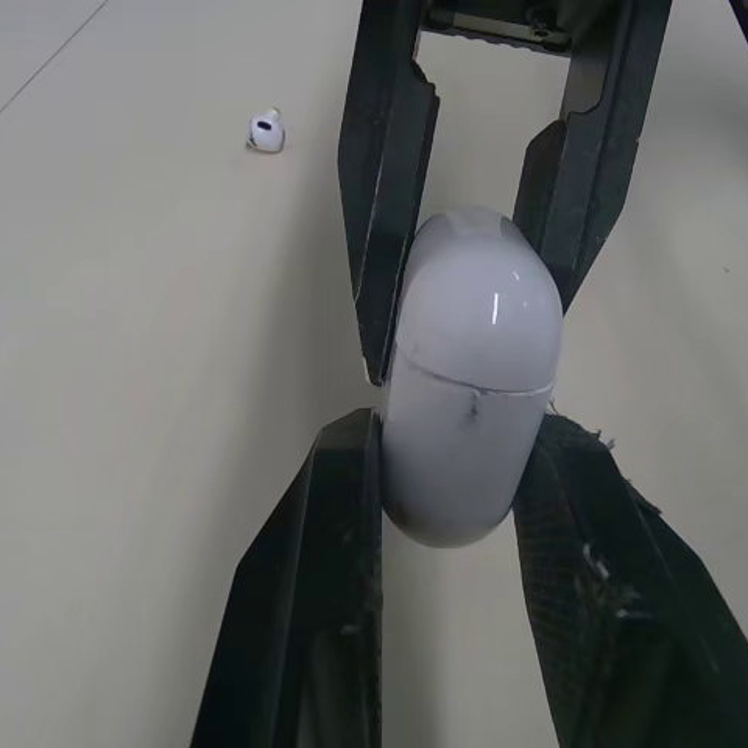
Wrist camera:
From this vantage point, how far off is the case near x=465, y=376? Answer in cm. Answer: Looks like 6.9 centimeters.
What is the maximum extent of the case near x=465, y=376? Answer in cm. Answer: Around 4.5 centimeters, longest side.
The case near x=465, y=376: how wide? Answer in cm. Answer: My estimate is 1.9 centimeters.
